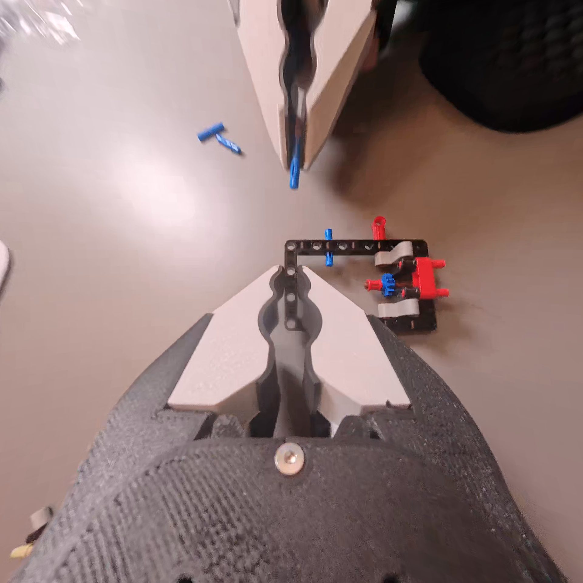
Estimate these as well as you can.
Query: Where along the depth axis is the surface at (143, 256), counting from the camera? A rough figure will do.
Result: 18 centimetres
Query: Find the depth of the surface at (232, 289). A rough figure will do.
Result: 17 centimetres
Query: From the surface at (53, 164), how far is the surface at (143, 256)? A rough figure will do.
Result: 14 centimetres
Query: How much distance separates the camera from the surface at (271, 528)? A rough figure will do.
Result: 4 centimetres
